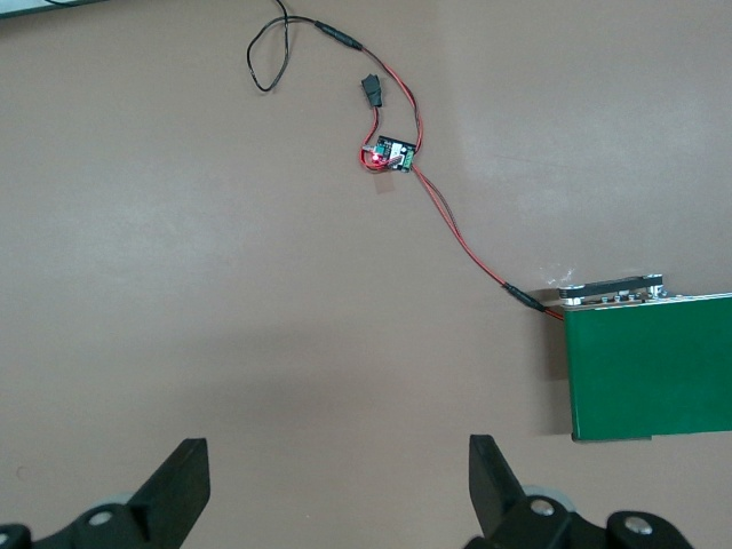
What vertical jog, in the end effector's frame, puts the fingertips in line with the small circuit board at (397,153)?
The up/down move of the end effector in its own frame that lines it up with the small circuit board at (397,153) is 7.2 inches up.
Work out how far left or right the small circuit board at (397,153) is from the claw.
I need to move sideways to line up with the small circuit board at (397,153), and the move is 1.7 inches right.
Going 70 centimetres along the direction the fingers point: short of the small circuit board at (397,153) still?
No
